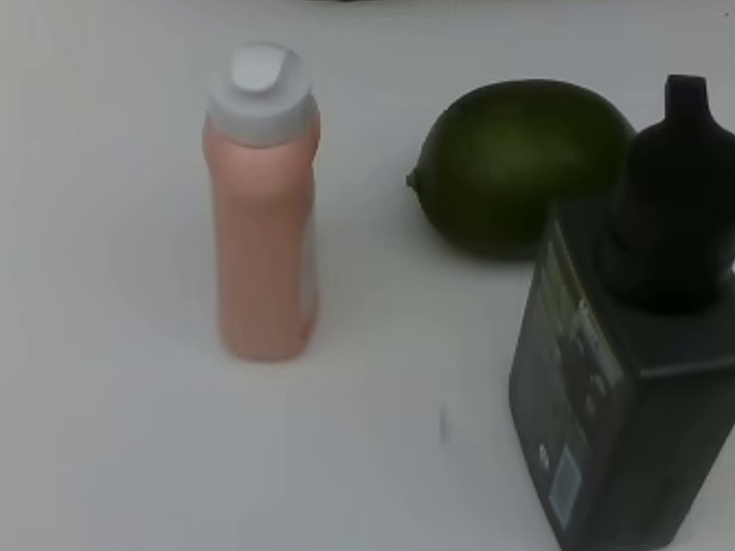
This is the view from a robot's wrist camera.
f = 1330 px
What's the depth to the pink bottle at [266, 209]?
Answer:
Somewhere near 372 millimetres.
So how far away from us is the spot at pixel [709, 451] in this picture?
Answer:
Roughly 346 millimetres from the viewpoint.
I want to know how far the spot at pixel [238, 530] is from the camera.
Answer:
Maybe 399 millimetres.
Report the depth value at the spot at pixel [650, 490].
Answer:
I'd say 361 millimetres.
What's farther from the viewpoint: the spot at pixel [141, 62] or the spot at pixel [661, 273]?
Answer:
The spot at pixel [141, 62] lies farther out.
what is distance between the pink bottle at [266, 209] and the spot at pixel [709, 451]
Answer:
Looks like 134 millimetres.
